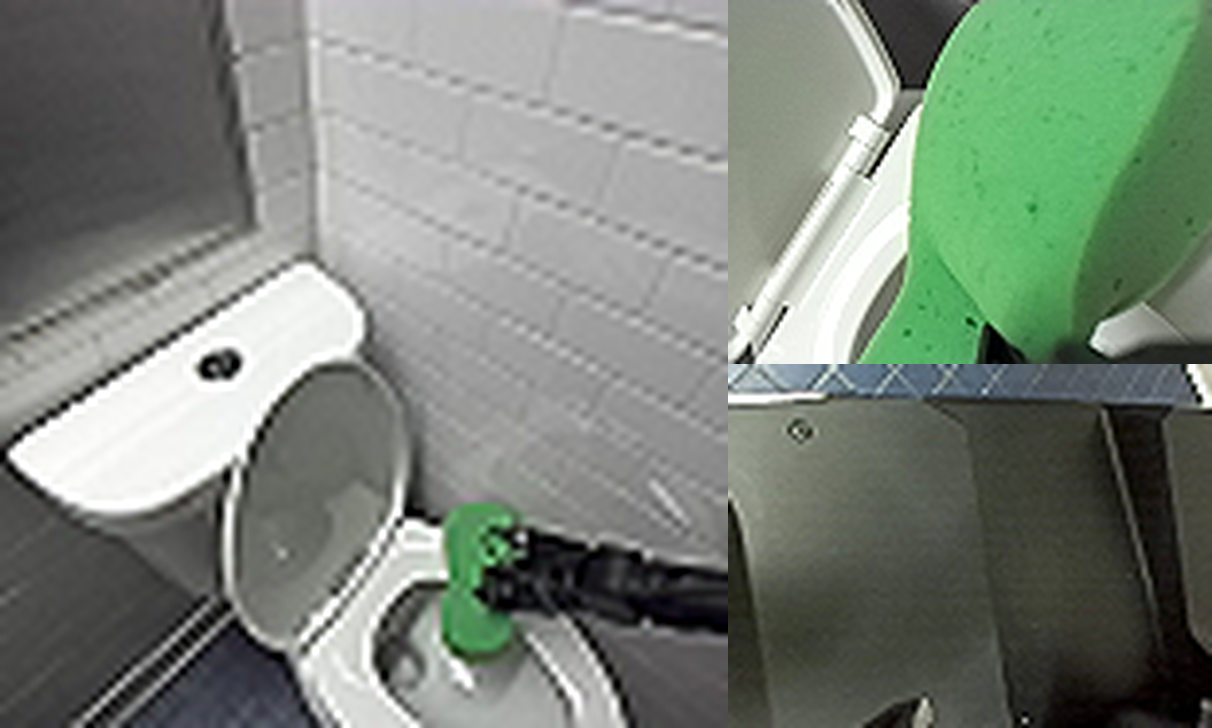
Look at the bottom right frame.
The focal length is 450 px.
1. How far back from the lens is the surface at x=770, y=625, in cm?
It's about 19.2 cm away.
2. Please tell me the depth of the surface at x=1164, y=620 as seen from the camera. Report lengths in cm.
I'd estimate 37.9 cm.
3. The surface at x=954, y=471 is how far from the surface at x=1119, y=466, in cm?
roughly 19.8 cm
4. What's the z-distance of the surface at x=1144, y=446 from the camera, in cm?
37.1 cm, roughly.
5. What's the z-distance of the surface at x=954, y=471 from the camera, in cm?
Around 24.9 cm.
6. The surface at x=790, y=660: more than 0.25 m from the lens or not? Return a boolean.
False
